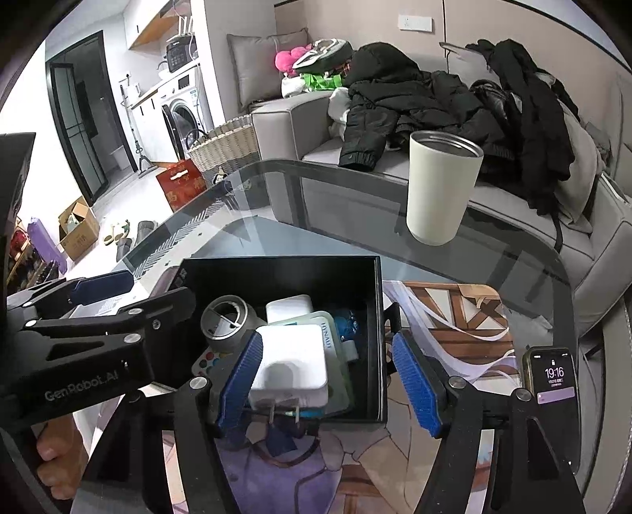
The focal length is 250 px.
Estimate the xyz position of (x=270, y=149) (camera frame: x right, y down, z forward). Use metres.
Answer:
(-0.159, -0.372, 0.781)

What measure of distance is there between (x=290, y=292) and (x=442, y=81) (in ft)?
2.884

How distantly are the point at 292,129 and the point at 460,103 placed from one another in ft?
1.735

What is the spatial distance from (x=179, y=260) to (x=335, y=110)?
0.763 metres

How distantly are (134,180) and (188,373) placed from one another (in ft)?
9.712

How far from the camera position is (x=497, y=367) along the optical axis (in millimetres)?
162

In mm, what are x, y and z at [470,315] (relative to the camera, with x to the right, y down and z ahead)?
(155, 57, 205)

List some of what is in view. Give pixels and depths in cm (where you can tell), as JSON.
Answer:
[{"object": "grey round lid", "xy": [227, 322], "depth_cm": 20.5}, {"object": "HYNAUT pack", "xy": [330, 342], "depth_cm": 15.7}, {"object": "cream tumbler", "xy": [440, 189], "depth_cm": 22.3}, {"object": "white charger", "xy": [292, 364], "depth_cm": 12.3}, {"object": "phone", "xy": [555, 396]}, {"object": "black open box", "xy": [277, 272], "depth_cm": 19.4}]

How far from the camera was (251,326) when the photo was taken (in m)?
0.206

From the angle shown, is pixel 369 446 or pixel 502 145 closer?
pixel 369 446

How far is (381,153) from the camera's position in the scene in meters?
0.627

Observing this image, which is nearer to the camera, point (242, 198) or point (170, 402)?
point (170, 402)

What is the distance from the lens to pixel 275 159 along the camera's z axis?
544mm

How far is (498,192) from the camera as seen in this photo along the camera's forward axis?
519mm

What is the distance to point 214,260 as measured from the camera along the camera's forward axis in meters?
0.196

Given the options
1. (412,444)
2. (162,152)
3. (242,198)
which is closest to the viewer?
(412,444)

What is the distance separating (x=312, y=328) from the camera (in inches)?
5.97

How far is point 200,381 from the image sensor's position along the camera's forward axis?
71mm
